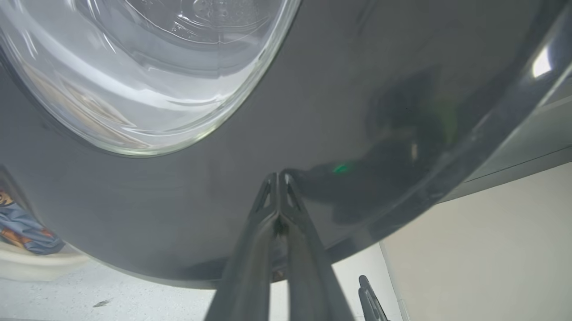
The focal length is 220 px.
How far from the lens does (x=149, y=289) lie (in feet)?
1.65

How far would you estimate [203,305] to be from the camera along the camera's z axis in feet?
1.96

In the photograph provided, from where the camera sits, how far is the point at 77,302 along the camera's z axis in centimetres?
38.7

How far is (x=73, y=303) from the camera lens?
1.248ft
